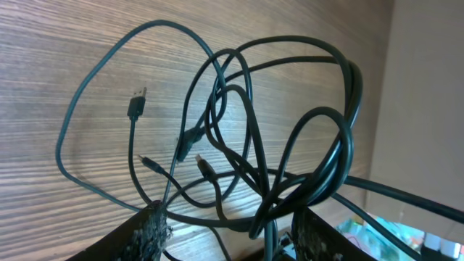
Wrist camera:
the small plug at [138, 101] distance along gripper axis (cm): 19.9
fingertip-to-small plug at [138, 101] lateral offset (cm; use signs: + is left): 11.4
